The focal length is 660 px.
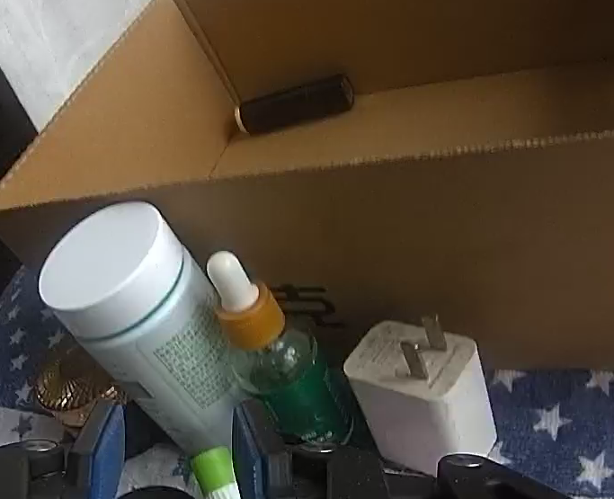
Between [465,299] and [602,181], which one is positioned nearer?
[602,181]

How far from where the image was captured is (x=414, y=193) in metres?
0.208

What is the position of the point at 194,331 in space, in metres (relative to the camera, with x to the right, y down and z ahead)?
(-0.038, 0.028, 0.228)

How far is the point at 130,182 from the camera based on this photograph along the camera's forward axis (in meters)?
0.365

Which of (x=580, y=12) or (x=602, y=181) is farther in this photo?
(x=580, y=12)

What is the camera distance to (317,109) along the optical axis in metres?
0.406

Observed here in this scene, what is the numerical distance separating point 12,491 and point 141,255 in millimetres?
144

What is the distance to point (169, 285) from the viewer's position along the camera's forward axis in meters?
0.220

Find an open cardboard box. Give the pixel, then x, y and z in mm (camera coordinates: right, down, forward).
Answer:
(455, 228), at (48, -7, 213)

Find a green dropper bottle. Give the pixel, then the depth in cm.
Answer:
[289,363], 22.6 cm

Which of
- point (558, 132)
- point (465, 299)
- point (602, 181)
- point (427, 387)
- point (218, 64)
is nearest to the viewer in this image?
point (602, 181)

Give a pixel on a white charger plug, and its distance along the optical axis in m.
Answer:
(423,390), 0.209 m

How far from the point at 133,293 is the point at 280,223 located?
5.7 centimetres

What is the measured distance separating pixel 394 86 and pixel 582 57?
11.6 centimetres

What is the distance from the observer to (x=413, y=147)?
36.1cm

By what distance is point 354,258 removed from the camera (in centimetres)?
23.7

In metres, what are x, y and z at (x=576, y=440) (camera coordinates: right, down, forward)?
(0.100, 0.067, 0.223)

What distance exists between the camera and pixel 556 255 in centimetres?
20.7

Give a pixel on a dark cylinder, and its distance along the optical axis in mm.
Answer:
[298,100], 407 mm

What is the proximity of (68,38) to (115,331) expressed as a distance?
412 mm

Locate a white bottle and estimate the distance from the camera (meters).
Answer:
(140, 309), 0.213 meters

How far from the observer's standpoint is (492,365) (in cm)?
25.7
